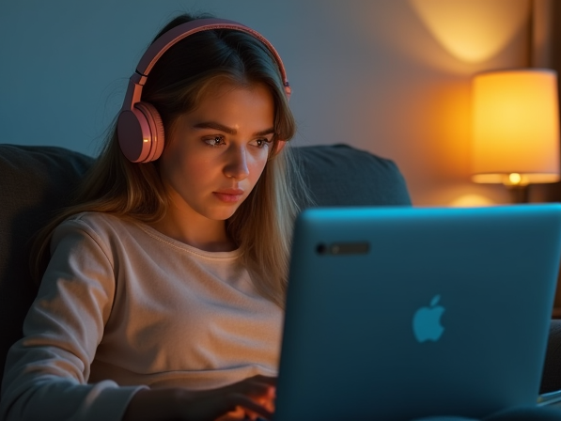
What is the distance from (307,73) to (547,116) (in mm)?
842

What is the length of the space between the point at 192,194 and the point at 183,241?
0.11 metres

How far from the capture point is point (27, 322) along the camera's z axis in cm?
114

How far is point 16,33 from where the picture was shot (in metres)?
1.87

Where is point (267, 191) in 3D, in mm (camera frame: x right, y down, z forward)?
(-26, -38, 1562)

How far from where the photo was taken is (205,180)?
4.43ft

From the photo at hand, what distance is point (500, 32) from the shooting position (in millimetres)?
3009

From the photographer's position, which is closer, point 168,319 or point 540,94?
point 168,319

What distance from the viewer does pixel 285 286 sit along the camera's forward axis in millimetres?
1489

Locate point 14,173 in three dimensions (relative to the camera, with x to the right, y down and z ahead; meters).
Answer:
(-0.47, -0.07, 1.39)

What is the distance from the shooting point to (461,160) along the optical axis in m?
2.95

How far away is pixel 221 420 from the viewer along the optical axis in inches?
34.9

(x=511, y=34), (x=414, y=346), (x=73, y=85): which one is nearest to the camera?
(x=414, y=346)

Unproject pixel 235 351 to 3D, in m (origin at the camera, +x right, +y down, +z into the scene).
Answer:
(-0.08, 0.24, 1.31)

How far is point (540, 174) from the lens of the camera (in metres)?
2.66

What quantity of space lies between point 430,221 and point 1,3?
1.40 meters

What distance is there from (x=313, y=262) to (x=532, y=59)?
2557 mm

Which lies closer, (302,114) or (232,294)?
(232,294)

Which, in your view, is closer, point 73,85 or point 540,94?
point 73,85

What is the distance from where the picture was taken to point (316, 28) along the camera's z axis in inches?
98.9

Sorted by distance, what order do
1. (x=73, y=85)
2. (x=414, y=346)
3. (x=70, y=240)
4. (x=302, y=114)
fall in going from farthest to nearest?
(x=302, y=114), (x=73, y=85), (x=70, y=240), (x=414, y=346)

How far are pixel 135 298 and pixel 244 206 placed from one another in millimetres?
391

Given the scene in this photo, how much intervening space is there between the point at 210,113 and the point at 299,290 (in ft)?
2.08
